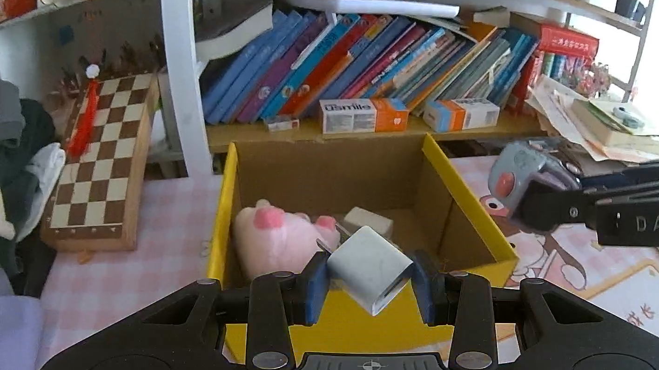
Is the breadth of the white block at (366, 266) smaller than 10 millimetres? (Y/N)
N
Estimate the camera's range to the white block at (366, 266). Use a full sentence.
The distance from the camera to the white block at (366, 266) is 136 millimetres.
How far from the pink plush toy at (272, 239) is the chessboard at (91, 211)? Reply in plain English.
Straight-line distance, the chessboard at (91, 211) to the pink plush toy at (272, 239): 285 millimetres.
